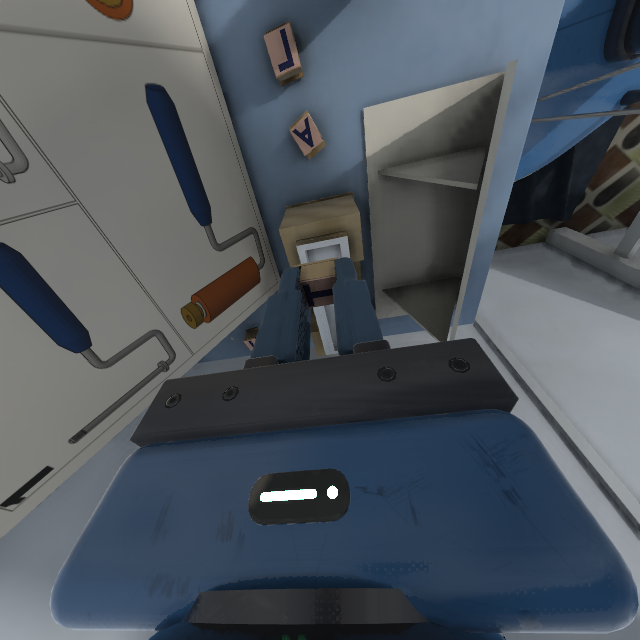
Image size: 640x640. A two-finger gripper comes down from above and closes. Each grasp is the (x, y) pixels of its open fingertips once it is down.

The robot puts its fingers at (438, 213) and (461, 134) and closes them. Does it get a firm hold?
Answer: Yes

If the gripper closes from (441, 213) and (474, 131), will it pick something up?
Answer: Yes

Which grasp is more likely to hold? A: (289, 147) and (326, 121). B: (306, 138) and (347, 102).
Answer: A

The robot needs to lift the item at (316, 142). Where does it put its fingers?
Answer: [[289, 151], [327, 118]]

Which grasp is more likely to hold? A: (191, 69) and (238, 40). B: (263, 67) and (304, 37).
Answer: B

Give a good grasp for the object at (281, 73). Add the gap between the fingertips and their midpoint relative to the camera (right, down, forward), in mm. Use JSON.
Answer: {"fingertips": [[261, 72], [312, 47]], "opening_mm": 42, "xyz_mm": [-26, -201, 182]}

